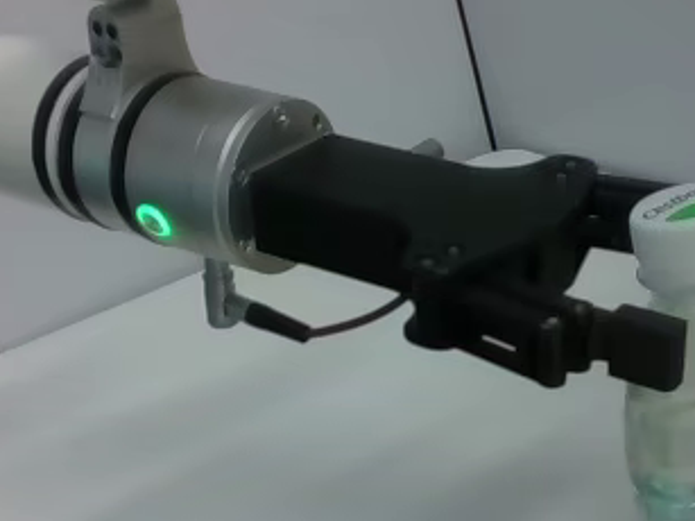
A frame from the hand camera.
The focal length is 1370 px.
Give me the range from the camera to point (424, 3). Reply in plain English. Answer: The distance from the camera to point (424, 3) comes out to 0.998 m.
By what amount is point (35, 510) deeper than point (161, 220)? Reply in plain English. Answer: The distance from the camera to point (35, 510) minus the distance to point (161, 220) comes out to 0.265 m.
Point (336, 189) vs point (524, 340), which is nearer the lens? Reply in plain English. Answer: Point (336, 189) and point (524, 340) differ in depth, and the closer of them is point (524, 340).
In terms of distance from the camera, by what margin does point (664, 148) exceed point (254, 417)? Reply in plain English. Answer: Point (664, 148) is farther from the camera than point (254, 417) by 0.138 m.
